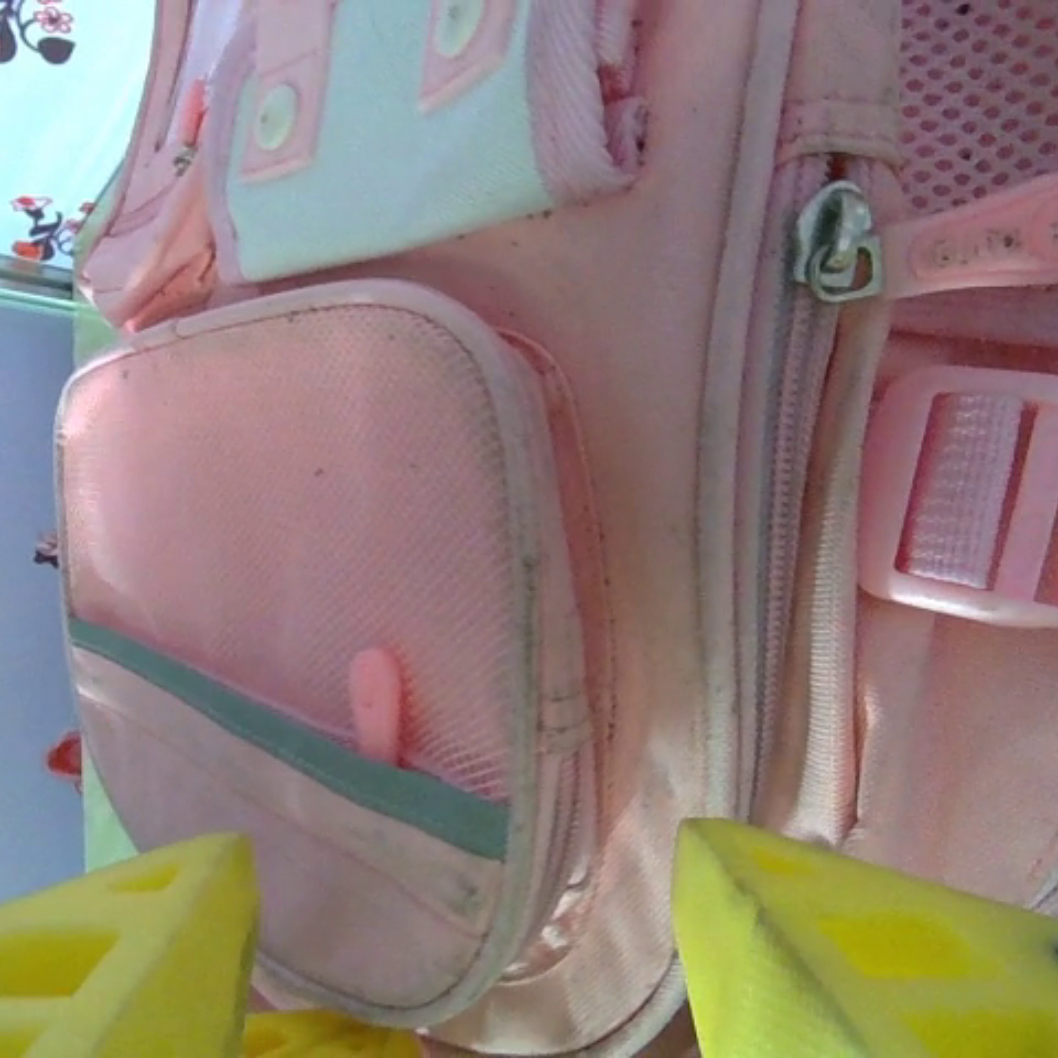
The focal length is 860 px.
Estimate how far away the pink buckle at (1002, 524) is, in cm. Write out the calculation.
True span ≈ 3.4 cm
Opposite edges: (1002, 371), (1002, 624)
Span in the image = 624 - 371 = 253 px
Depth = focal length · true span / span in the image = 860 · 3.4 / 253 = 11.6 cm
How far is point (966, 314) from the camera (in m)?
0.122
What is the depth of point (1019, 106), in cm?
11.1
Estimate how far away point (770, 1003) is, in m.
0.066
